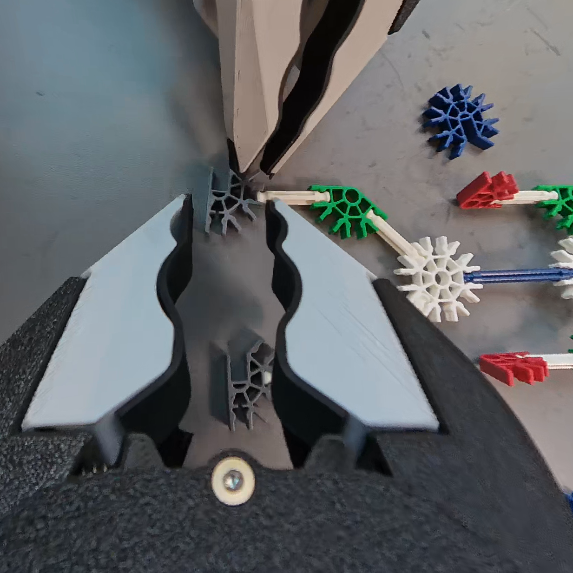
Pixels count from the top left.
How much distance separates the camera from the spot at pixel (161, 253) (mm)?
It's about 99 millimetres away.
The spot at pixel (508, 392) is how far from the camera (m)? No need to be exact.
It's about 0.20 metres away.
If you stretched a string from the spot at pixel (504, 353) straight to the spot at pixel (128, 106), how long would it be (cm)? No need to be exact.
That's roughly 20 centimetres.
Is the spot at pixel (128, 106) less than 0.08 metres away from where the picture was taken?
No
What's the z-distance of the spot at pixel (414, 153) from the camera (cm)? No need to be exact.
Maybe 19 centimetres.
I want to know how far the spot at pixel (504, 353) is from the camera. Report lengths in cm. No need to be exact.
Looks like 19 centimetres.
